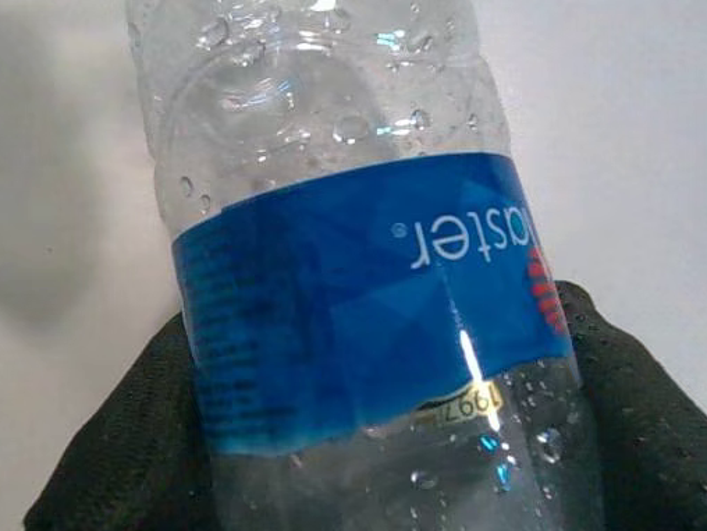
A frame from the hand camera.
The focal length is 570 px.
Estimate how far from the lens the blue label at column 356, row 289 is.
About 6.3 cm.
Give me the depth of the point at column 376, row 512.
About 6.4 cm.
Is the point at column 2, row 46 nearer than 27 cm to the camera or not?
Yes.
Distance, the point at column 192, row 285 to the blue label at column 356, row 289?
About 2.3 cm.
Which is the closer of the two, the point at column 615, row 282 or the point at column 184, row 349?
The point at column 184, row 349.
